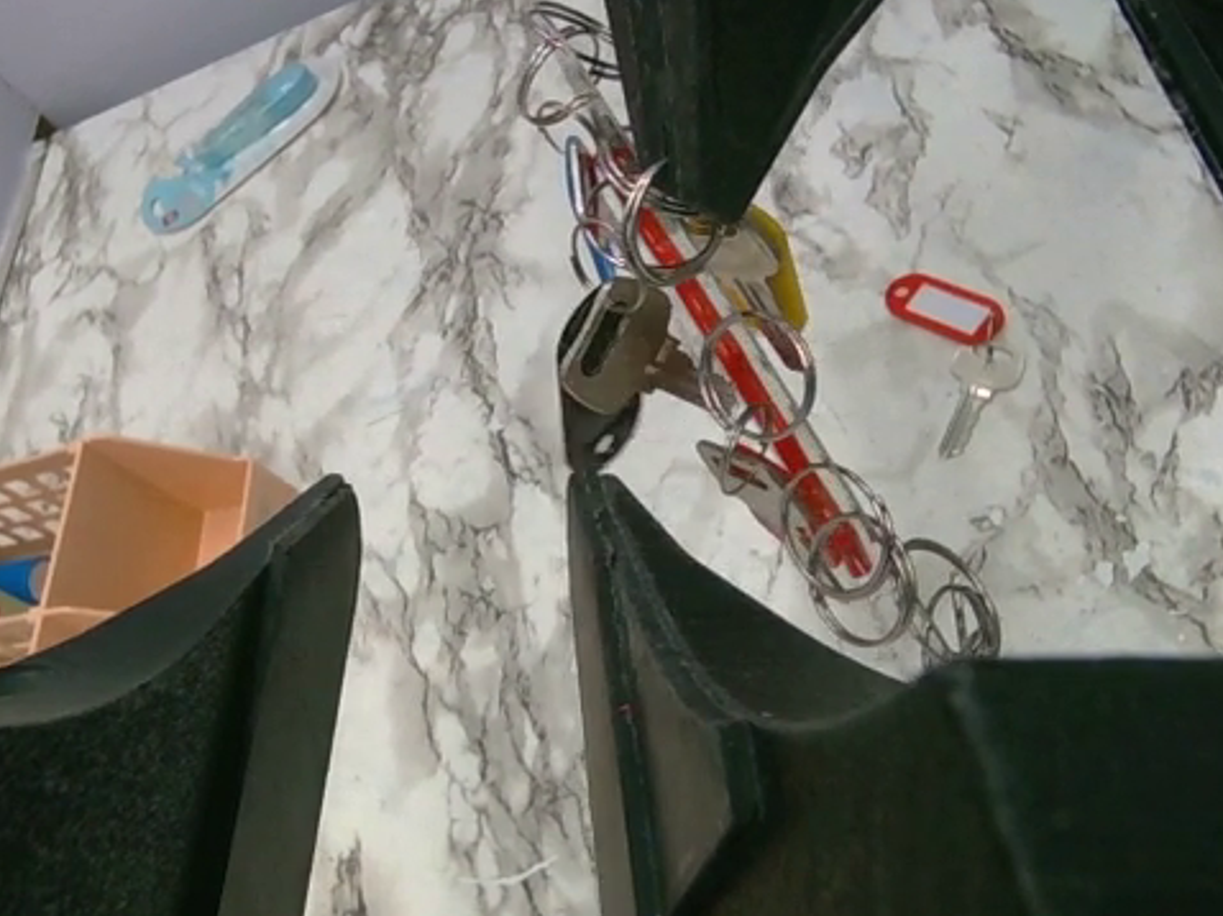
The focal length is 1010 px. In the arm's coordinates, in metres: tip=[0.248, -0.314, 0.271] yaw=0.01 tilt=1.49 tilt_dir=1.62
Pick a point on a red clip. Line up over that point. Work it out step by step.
Red clip: pixel (930, 303)
Spot straight below the gripper: (814, 814)
Offset right in the image ~ 0.082 m
Offset up in the image ~ 0.185 m
Image right, in the arm's axes = (cos(yaw), sin(yaw)) = (cos(0.01), sin(0.01)) = (1.000, 0.010)
Image up, in the arm's axes = (-sin(yaw), cos(yaw)) = (-0.010, 1.000)
Move = offset right * image right + offset up * image up = 0.082 * (1.000, 0.010) + 0.185 * (-0.010, 1.000) = (0.080, 0.186) m
Target = tip + move = (0.248, -0.314) + (0.080, 0.186) = (0.328, -0.128) m
Distance to move = sqrt(0.080**2 + 0.186**2) = 0.202 m
Lined up before moving (within 0.02 m)? 0.202 >= 0.02, so no
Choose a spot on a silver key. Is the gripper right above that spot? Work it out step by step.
Silver key: pixel (988, 372)
Spot straight below the gripper: (814, 814)
Offset right in the image ~ 0.095 m
Offset up in the image ~ 0.149 m
Image right, in the arm's axes = (cos(yaw), sin(yaw)) = (cos(0.01), sin(0.01)) = (1.000, 0.010)
Image up, in the arm's axes = (-sin(yaw), cos(yaw)) = (-0.010, 1.000)
Move = offset right * image right + offset up * image up = 0.095 * (1.000, 0.010) + 0.149 * (-0.010, 1.000) = (0.094, 0.150) m
Target = tip + move = (0.248, -0.314) + (0.094, 0.150) = (0.342, -0.164) m
Distance to move = sqrt(0.094**2 + 0.150**2) = 0.177 m
Lined up (within 0.02 m)? 0.177 >= 0.02, so no
